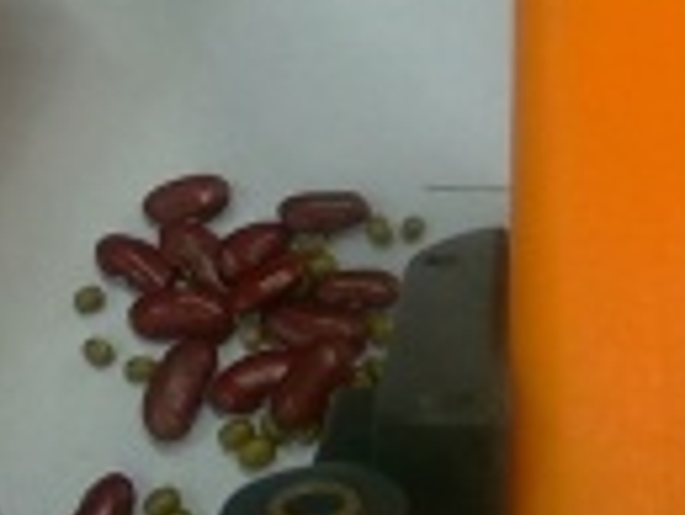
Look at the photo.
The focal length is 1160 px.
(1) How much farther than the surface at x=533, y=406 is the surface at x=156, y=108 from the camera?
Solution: 134 millimeters
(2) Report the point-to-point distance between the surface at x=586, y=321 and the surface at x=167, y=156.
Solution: 138 millimeters
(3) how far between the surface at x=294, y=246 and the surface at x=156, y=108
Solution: 41 millimeters
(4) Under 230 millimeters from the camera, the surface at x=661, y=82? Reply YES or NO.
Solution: YES
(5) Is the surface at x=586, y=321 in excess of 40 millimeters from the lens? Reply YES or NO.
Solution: YES
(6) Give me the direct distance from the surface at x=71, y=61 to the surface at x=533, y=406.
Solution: 163 millimeters
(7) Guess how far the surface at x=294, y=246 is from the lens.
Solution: 198 millimeters
